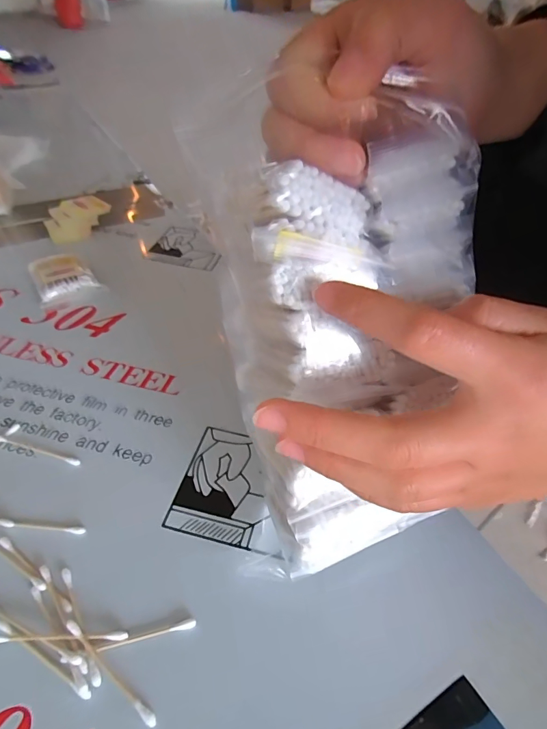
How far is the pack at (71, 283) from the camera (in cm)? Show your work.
Opposite edges: (34, 286), (105, 286)
True size ≈ 7.7 cm
Size in the image = 105 - 34 = 71 px
Focal length ≈ 410 px
Depth = focal length × true size / size in the image = 410 × 7.7 / 71 = 44.5 cm
